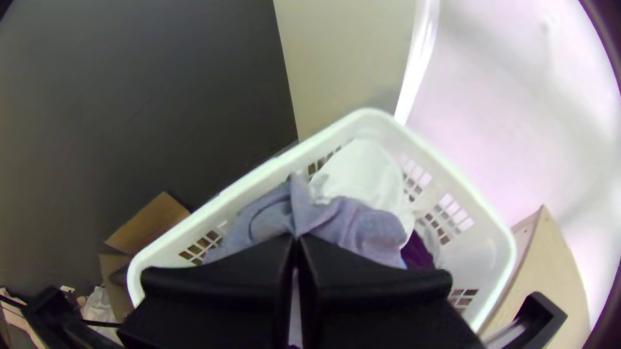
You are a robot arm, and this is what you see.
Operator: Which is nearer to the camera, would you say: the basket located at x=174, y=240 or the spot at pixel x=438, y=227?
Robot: basket located at x=174, y=240
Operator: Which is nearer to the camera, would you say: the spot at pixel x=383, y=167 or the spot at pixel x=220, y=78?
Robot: spot at pixel x=383, y=167
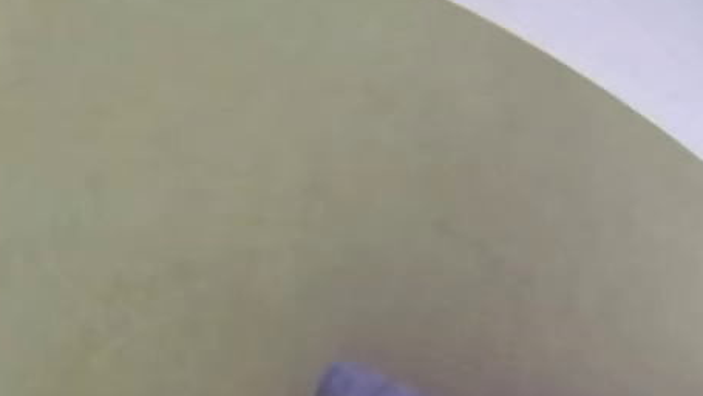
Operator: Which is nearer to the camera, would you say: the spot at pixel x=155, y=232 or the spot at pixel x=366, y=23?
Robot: spot at pixel x=155, y=232
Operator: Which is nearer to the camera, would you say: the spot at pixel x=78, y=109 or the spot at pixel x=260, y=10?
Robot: spot at pixel x=78, y=109
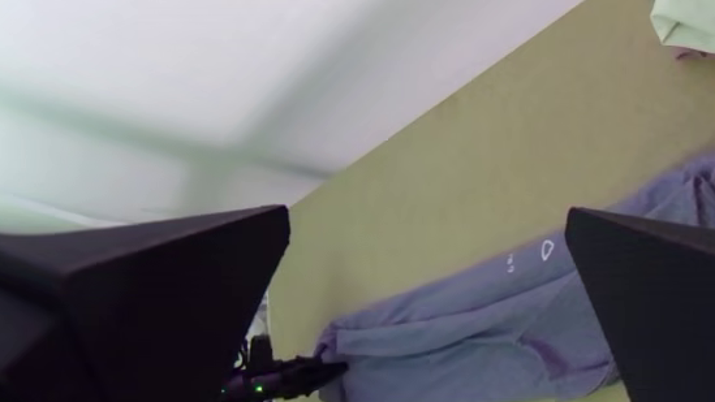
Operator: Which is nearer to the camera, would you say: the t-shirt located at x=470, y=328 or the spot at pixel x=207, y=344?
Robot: spot at pixel x=207, y=344
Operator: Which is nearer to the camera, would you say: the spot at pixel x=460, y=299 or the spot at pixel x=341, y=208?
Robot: spot at pixel x=460, y=299
